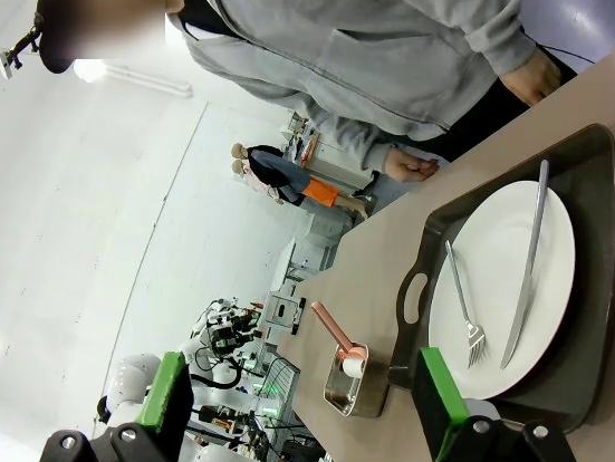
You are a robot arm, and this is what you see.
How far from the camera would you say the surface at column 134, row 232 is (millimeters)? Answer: The surface at column 134, row 232 sits about 4787mm away.
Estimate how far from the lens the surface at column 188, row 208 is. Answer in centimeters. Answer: 496.6cm.
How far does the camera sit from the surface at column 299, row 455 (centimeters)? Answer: The depth is 210.2cm.
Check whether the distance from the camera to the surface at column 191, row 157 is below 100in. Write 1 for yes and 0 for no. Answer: 0
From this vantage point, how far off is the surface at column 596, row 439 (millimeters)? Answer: That's 235mm.
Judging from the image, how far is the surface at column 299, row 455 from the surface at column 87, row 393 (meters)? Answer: Best guess: 3.641m.
